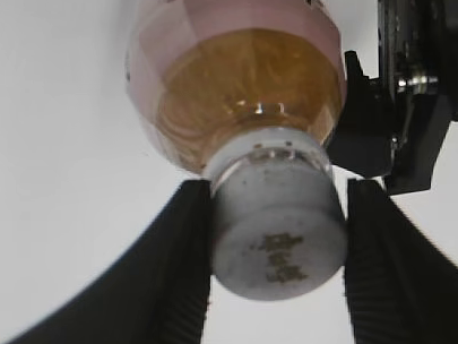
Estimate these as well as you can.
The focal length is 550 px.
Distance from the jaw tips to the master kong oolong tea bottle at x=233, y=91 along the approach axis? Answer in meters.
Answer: 0.021 meters
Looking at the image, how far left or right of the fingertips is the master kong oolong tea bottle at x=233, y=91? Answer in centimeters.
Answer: left 1.1 centimeters
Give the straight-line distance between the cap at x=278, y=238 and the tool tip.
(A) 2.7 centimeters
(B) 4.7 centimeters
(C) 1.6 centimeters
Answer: C
